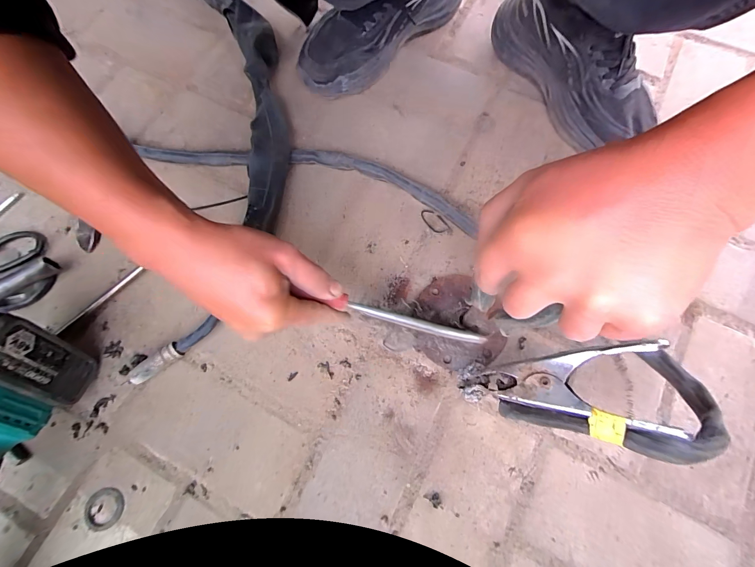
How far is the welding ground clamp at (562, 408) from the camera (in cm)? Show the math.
Opposite edges: (464, 381), (722, 454)
Real size ≈ 23.8 cm
Apparent size = √((722 − 464)² + (454 − 381)²) = 268 px
Focal length ≈ 330 px
Depth = focal length × real size ÷ apparent size = 330 × 23.8 ÷ 268 = 29.3 cm
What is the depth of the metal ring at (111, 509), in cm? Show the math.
Opposite edges: (104, 487), (104, 530)
Real size ≈ 4.1 cm
Apparent size = 530 − 487 = 43 px
Depth = focal length × real size ÷ apparent size = 330 × 4.1 ÷ 43 = 31.5 cm
